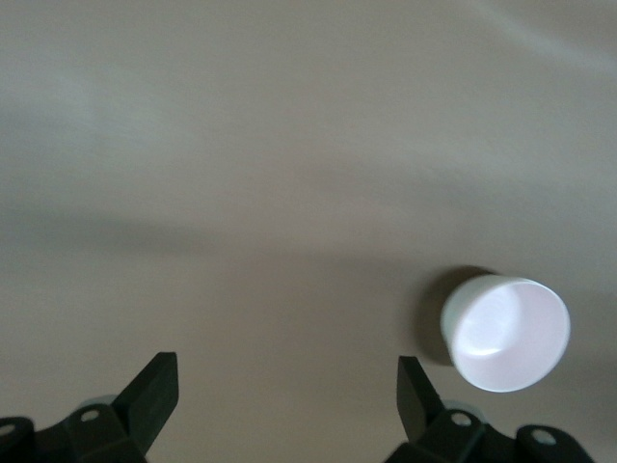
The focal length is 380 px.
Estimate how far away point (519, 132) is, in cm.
36.3
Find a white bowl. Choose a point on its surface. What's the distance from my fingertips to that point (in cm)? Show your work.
Where the fingertips would meet: pixel (288, 376), depth: about 16.4 cm
White bowl: pixel (504, 323), depth: about 39.4 cm
Forward = object depth - fingertip depth = 39.4 - 16.4 = 23.0 cm
Right of the fingertips: about 21.6 cm
Down from the fingertips: about 3.1 cm
Straight-line distance = sqrt(forward^2 + right^2 + down^2) = sqrt(23.0^2 + 21.6^2 + 3.1^2) = 31.7 cm
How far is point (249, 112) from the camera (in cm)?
33.5
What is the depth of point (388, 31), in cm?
33.2
